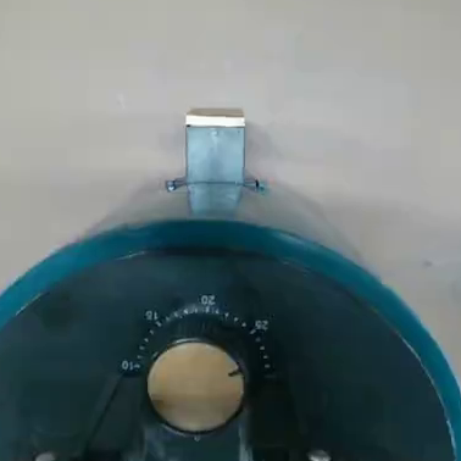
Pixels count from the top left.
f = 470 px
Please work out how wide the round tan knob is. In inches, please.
1.2
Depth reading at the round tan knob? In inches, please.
5.8
